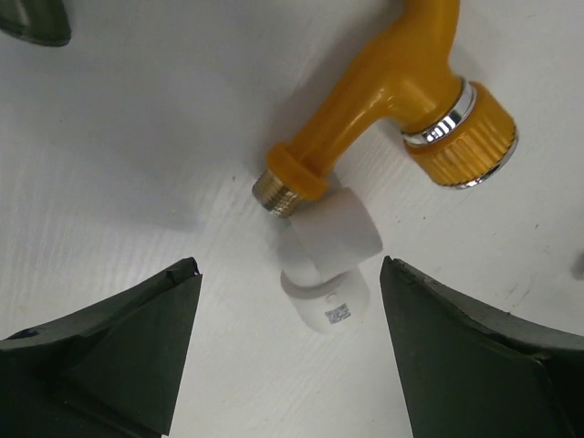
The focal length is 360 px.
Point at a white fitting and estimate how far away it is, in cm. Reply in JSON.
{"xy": [331, 236], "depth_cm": 14.5}
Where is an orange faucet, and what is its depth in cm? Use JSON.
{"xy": [459, 132], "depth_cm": 13.0}
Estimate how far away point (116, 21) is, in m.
0.114
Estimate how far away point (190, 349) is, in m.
0.207
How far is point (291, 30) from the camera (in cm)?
12.8
